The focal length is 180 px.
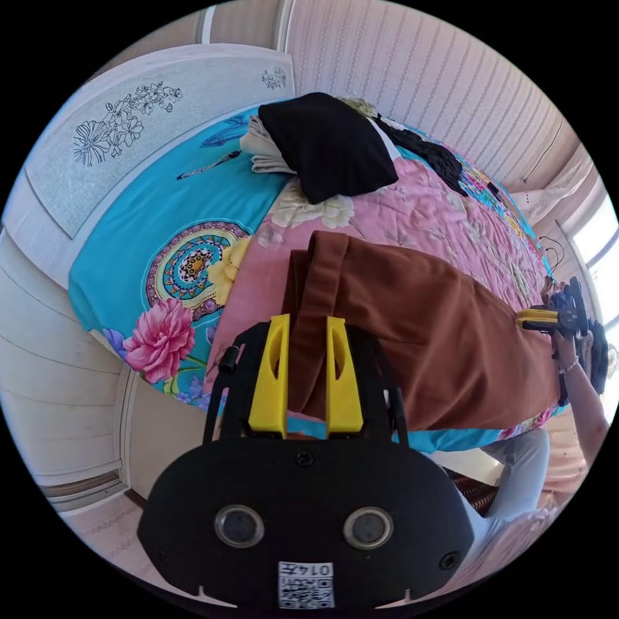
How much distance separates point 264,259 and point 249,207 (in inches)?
5.39

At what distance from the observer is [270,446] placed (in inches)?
1.89

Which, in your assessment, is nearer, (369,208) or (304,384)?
(304,384)

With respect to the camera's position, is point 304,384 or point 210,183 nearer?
point 304,384

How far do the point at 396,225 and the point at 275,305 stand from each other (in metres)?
0.282

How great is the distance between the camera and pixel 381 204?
323 millimetres

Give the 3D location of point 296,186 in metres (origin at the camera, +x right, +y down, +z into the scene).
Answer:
(-0.034, -0.265, 0.315)

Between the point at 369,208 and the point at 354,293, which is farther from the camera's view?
the point at 369,208

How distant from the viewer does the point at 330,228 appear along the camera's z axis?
0.266 metres

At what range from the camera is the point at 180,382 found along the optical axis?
196 mm

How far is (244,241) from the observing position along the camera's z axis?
0.252 metres

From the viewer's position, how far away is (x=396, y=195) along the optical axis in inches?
13.46

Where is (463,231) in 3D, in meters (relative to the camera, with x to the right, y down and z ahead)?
(0.403, -0.226, 0.355)

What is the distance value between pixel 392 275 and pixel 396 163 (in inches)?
20.27

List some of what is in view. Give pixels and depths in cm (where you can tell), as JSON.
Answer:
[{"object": "turquoise flowered sheet", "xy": [148, 245]}, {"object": "brown long pants", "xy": [425, 322], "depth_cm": 16.4}, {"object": "headboard", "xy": [129, 122]}]

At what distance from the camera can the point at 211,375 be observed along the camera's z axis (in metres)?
0.188

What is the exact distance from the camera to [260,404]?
6.7 cm

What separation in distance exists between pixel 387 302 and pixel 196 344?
0.230 meters
